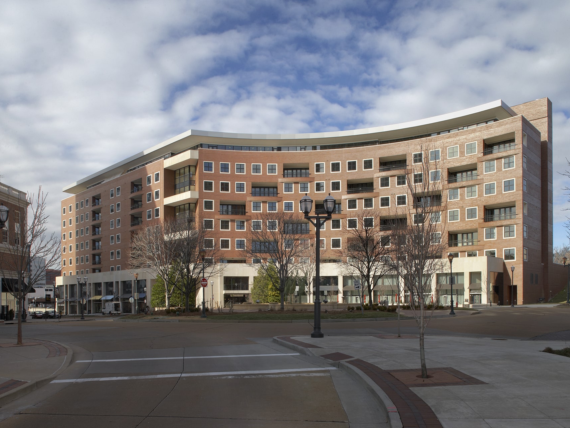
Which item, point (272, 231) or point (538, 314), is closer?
point (538, 314)

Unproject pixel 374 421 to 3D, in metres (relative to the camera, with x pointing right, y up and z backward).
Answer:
(1.33, -3.10, -7.33)

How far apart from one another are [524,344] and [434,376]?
25.3ft

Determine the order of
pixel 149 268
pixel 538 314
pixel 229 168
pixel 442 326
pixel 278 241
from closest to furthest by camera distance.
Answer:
pixel 442 326 → pixel 538 314 → pixel 278 241 → pixel 149 268 → pixel 229 168

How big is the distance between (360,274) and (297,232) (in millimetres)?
13353

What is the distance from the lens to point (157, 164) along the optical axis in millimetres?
78589

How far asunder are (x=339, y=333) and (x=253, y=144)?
6052 cm

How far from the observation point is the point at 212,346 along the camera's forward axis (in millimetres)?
17489

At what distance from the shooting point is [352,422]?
732 cm

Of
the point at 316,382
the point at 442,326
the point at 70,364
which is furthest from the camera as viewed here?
the point at 442,326

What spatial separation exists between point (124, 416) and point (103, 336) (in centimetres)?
1544

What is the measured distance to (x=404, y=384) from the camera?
906cm

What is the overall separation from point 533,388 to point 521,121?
6343 centimetres

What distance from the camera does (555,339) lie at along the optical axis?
1856cm

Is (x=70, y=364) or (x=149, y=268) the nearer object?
(x=70, y=364)

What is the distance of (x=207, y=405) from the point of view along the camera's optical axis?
27.5 feet

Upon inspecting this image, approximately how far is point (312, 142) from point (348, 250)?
34.3 metres

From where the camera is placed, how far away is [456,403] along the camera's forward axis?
744 centimetres

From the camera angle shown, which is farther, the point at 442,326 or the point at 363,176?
the point at 363,176

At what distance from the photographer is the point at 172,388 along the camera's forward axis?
990cm

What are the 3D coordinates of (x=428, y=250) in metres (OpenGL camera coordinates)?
(3.20, -0.81, -10.93)

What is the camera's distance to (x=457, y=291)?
64.6 m

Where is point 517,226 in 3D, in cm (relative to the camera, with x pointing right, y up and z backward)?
(3008, -162, -6400)
